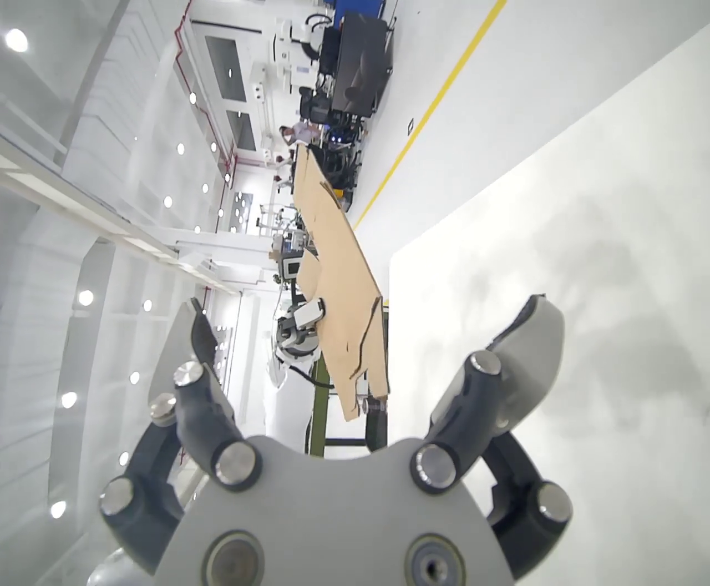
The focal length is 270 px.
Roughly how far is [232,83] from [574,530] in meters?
8.943

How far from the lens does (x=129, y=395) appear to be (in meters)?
4.867

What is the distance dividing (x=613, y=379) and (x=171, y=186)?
6.994 meters

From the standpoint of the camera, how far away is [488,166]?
1.345m

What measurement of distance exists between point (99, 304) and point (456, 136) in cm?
569.5

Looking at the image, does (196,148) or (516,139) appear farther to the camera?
(196,148)

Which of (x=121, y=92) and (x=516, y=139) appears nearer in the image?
(x=516, y=139)

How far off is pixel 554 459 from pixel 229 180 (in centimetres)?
865.2

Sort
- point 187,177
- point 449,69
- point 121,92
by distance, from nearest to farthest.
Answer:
point 449,69
point 121,92
point 187,177

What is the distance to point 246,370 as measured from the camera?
21.661 feet

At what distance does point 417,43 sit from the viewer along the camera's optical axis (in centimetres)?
248.6

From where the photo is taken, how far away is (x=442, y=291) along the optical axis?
1.777 feet

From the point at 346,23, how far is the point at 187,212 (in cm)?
526.9

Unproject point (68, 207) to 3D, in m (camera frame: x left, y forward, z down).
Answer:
(3.782, 3.365, -1.004)

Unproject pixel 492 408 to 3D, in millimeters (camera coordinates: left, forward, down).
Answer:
(-39, 67, 34)

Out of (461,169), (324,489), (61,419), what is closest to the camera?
(324,489)

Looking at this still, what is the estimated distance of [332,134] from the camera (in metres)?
4.276

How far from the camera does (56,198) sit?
3.156 meters

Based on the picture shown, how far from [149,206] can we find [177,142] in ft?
5.719

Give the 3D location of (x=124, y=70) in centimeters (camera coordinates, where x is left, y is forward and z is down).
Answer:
(355.3, 389.8, -341.1)

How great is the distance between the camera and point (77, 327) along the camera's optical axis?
3.963m

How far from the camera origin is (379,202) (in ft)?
10.781

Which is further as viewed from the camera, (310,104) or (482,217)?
(310,104)
